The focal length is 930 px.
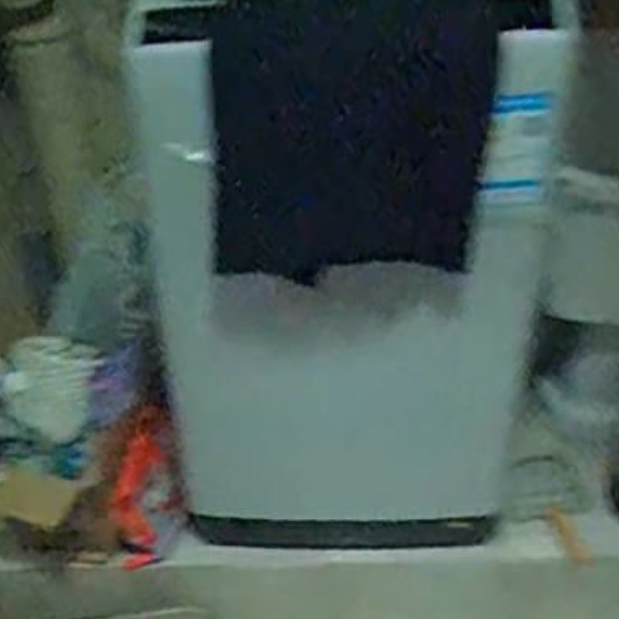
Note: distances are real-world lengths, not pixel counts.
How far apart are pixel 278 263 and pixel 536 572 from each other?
76.8cm

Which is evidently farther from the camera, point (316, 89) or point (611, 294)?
point (611, 294)

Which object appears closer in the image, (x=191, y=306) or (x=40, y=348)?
(x=191, y=306)

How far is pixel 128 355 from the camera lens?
1391mm

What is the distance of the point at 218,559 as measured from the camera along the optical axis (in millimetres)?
1485

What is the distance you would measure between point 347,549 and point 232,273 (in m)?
0.594

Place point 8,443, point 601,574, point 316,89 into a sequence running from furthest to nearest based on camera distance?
point 601,574 > point 8,443 > point 316,89

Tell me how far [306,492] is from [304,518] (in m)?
0.057

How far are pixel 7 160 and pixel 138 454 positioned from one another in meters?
0.468

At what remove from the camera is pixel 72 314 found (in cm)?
146.5

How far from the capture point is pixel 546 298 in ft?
4.621

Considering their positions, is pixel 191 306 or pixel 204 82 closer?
pixel 204 82

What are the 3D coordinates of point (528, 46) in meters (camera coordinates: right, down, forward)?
(0.225, -0.269, 1.008)

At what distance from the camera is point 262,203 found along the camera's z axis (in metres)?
1.092

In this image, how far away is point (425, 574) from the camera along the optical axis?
1545 millimetres

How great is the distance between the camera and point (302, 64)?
1.007m

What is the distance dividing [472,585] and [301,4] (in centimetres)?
100.8

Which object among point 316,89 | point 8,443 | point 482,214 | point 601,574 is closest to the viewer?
point 316,89

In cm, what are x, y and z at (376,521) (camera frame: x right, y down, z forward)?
(10.9, 34.8, 150.3)

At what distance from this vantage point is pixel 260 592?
1516 millimetres

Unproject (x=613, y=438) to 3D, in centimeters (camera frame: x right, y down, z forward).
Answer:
(48.9, 21.0, 151.6)

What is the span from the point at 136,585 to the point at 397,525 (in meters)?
0.441

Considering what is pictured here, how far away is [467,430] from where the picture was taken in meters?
1.425
